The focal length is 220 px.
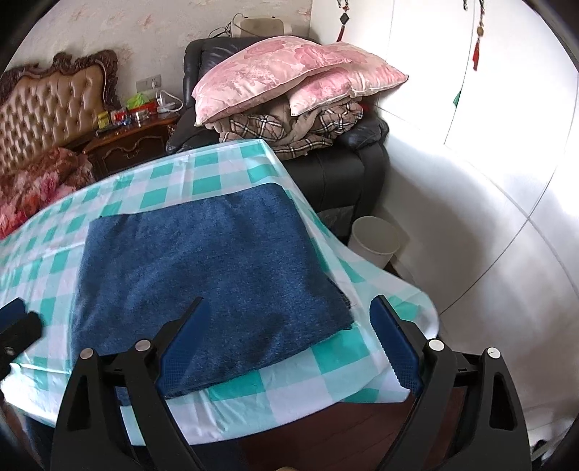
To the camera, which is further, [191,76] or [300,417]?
[191,76]

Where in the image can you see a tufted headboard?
(47,105)

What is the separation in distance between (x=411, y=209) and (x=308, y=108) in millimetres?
598

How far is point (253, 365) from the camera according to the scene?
6.54 inches

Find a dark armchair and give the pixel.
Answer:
(343,159)

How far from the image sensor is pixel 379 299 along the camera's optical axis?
0.099 metres

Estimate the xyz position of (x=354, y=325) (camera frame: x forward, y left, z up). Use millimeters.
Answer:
(224, -69, -92)

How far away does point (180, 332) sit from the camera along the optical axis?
0.077 m

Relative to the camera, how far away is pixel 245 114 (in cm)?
71.0

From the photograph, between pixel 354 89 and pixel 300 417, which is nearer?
pixel 300 417

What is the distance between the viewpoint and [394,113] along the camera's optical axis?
2.564 ft

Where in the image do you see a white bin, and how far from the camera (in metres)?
(374,239), 0.986 metres

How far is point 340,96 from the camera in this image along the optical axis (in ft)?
2.251

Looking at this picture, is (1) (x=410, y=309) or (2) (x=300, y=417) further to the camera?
(1) (x=410, y=309)

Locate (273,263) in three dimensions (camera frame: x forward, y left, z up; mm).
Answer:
(232, 18, -24)

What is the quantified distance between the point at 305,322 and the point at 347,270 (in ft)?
0.611

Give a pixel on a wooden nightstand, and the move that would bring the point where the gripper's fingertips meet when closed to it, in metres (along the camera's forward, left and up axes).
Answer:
[130,141], offset (0.712, 0.823, 0.543)

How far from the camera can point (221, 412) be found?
15.9cm

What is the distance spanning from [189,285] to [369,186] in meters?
0.871

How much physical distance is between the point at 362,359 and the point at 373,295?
0.114 m

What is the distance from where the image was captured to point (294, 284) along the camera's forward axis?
0.711 feet
